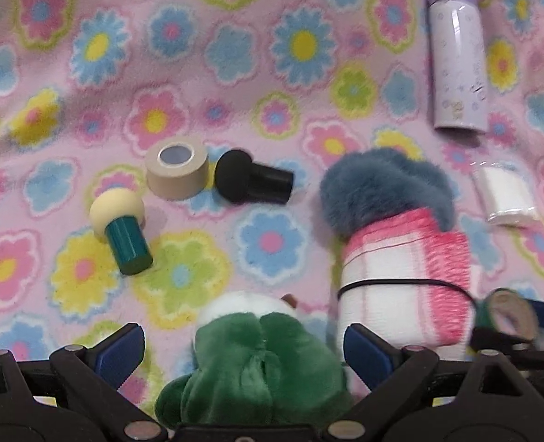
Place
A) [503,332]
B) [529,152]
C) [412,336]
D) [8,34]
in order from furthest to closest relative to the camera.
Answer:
[529,152]
[8,34]
[503,332]
[412,336]

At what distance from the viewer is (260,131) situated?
1.005 feet

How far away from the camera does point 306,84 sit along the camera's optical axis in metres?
0.312

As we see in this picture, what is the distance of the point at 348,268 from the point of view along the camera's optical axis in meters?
0.191

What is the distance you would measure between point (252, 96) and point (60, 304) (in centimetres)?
23.7

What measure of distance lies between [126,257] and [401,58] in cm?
32.1

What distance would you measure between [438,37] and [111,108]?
34.0cm

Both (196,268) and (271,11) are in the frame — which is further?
(271,11)

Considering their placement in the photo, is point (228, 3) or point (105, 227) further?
point (228, 3)

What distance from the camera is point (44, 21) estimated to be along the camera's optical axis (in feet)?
0.747

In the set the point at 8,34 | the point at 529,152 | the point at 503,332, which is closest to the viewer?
the point at 503,332

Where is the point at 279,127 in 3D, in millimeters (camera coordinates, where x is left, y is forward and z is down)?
(-8, 311, -87)

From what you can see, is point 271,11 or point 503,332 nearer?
point 503,332

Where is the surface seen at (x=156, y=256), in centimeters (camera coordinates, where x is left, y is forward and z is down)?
(7.6, 21.8, 2.3)

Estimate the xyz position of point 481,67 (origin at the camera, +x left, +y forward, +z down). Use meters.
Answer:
(-0.225, 0.292, -0.167)

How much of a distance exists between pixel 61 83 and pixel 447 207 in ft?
1.070

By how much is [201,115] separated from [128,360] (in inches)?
9.37

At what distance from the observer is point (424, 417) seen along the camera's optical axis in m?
0.058

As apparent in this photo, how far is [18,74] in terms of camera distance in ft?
0.806

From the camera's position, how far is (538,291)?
0.216 m

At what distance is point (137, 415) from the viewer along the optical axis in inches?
2.32

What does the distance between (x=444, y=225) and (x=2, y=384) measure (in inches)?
8.52

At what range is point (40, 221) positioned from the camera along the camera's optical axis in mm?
221
